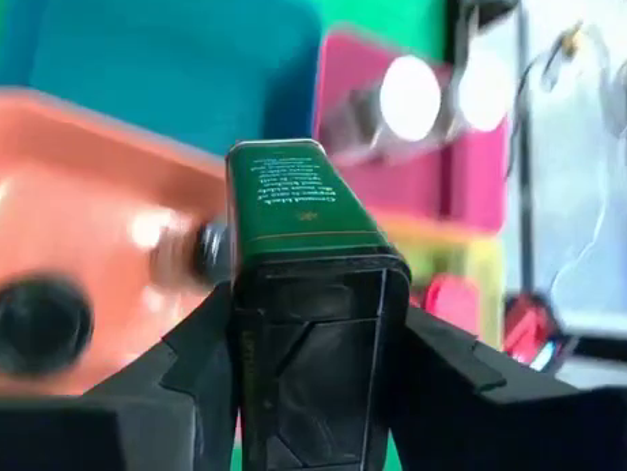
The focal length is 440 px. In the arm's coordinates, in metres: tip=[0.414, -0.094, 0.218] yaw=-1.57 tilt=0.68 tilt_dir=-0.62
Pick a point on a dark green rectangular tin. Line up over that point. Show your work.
Dark green rectangular tin: pixel (306, 240)
Where the gripper would land: (141, 306)
Error right in the picture ≈ -0.016 m, ignoring height (the point only appears right of the landing spot because of the viewpoint)
Error up in the picture ≈ 0.011 m
Picture right, in the arm's axes = (cos(yaw), sin(yaw)) = (cos(-1.57), sin(-1.57)) = (0.001, -1.000)
Picture up, in the arm's axes = (-sin(yaw), cos(yaw)) = (1.000, 0.001)
Move = error right × picture right + error up × picture up = -0.016 × (0.001, -1.000) + 0.011 × (1.000, 0.001) = (0.011, 0.016) m
Target = tip + move = (0.414, -0.094) + (0.011, 0.016) = (0.425, -0.078) m
Distance to move = √(0.011² + 0.016²) = 0.019 m
Already lined up (within 0.02 m)? 0.019 < 0.02, so yes
